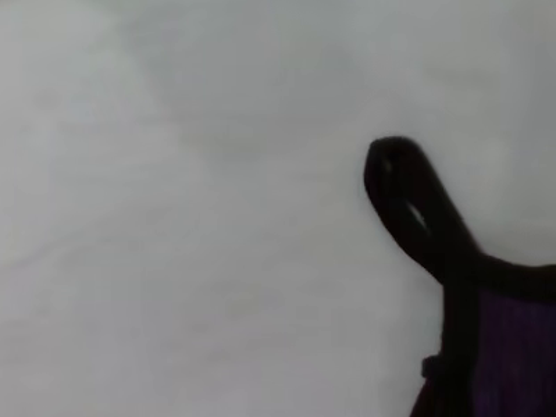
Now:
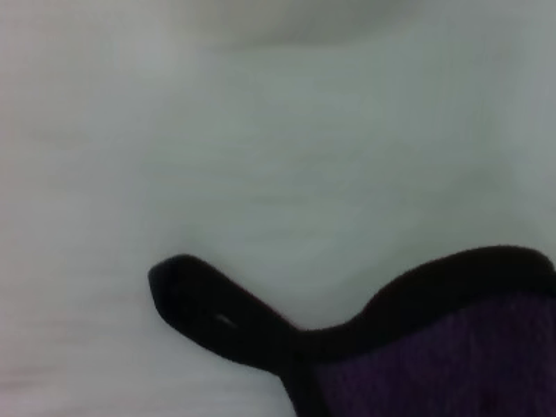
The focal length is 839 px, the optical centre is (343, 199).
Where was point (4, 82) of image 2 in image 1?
[467, 18]
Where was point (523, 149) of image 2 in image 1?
out of view
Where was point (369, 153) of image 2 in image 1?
out of view
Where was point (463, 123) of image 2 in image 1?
out of view
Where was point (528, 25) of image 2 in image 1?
out of view
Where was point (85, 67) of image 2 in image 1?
out of view
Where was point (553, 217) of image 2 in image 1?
out of view
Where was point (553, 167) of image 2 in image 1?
out of view
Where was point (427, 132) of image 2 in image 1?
out of view
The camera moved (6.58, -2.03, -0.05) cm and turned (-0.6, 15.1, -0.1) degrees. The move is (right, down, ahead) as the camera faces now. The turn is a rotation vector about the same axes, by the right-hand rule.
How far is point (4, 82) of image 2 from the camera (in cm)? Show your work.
In image 1: (467, 18)
Lens distortion: small
Without the rotation = (467, 18) rotated by (0.6, -15.1, 0.1) degrees = (245, 10)
Disparity in x = 245 − 4 = 241 px
Pixels from centre = 245 − 343 = -98 px
Depth = (focal length × move right − pixels from centre × move ahead) ÷ disparity = (839 × 6.58 − (-98) × (-0.05)) ÷ 241 = (5520.62 − 4.9) ÷ 241 = 5515.72 ÷ 241 = 22.9 cm
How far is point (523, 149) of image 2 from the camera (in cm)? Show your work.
In image 1: out of view, so can't triangulate
Estimated depth ≈ 24.5 cm
